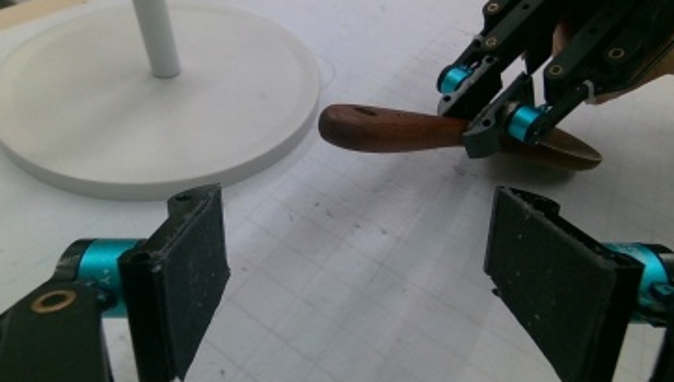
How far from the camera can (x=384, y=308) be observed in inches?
7.37

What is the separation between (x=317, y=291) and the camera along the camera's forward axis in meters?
0.188

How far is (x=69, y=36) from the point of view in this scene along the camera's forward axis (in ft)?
0.917

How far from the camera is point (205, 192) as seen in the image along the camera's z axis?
0.096 meters

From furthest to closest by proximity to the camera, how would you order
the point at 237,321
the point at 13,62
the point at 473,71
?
the point at 13,62
the point at 473,71
the point at 237,321

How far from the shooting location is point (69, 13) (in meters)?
0.320

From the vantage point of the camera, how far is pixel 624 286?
69 mm

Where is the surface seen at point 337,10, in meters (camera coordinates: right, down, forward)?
(0.000, -0.172, 0.386)

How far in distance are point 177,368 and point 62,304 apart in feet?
0.078

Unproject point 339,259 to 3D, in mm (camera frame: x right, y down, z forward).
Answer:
(1, 34, 201)

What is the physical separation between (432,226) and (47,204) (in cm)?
20.2

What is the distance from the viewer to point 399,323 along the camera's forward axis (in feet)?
0.602

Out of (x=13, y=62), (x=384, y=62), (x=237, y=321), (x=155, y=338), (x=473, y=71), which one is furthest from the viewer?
(x=384, y=62)

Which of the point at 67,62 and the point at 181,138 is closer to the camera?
the point at 181,138

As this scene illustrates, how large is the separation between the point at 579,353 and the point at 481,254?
0.146 meters

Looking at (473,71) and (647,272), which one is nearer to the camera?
(647,272)

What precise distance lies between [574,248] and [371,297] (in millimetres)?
123

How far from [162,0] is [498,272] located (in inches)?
9.11

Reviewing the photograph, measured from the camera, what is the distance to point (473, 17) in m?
0.415

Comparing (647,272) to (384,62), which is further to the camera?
(384,62)

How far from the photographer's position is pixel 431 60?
344 millimetres

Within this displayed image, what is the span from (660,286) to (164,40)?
10.30 inches

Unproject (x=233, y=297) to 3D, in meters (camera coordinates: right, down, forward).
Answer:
(-0.047, 0.048, 0.180)
